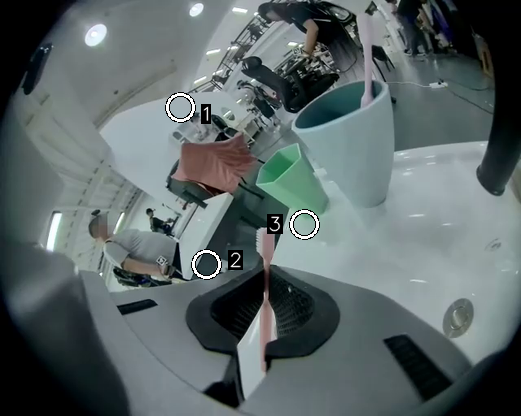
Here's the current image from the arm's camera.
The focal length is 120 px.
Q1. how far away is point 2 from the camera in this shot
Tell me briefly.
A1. Depth: 0.46 metres.

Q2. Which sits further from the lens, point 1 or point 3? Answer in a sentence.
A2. Point 1 is farther.

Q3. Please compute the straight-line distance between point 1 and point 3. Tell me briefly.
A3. roughly 4.29 metres

